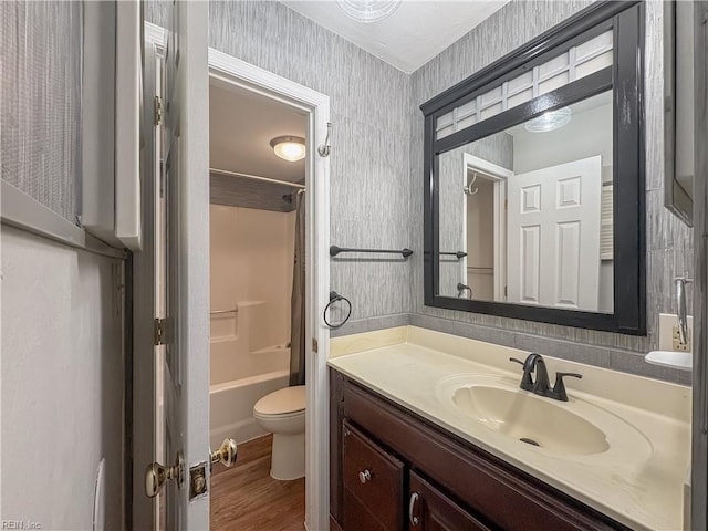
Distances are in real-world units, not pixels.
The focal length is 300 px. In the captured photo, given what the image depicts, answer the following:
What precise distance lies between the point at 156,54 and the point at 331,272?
3.31ft

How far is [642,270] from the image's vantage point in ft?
3.19

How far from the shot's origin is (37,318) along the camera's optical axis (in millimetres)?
298

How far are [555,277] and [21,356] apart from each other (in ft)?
4.72

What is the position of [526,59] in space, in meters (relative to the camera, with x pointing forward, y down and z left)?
(1.24, -0.86, -0.72)

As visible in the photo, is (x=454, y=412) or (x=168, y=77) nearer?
(x=168, y=77)

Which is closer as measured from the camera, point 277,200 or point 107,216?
point 107,216

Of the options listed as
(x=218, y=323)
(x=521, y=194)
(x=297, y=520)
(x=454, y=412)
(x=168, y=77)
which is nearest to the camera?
(x=168, y=77)

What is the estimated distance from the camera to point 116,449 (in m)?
0.75

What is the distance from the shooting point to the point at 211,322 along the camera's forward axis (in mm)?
2982

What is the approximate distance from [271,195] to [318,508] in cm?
275

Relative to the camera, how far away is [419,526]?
937 mm

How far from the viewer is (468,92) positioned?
1470 mm

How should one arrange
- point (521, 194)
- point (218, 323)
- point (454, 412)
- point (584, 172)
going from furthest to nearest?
point (218, 323) > point (521, 194) > point (584, 172) > point (454, 412)

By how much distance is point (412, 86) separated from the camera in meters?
1.77

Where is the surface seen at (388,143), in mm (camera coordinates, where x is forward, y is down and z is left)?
(1685, -688, -196)

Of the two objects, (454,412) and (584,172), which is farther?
(584,172)

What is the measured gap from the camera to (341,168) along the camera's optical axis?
148cm

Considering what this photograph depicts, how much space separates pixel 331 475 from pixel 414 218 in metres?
1.39

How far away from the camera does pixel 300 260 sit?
8.77 feet

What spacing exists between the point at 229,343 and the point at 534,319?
269 centimetres

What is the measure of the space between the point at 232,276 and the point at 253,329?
1.97ft

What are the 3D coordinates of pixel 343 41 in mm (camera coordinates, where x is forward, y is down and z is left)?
(1497, -1121, 53)
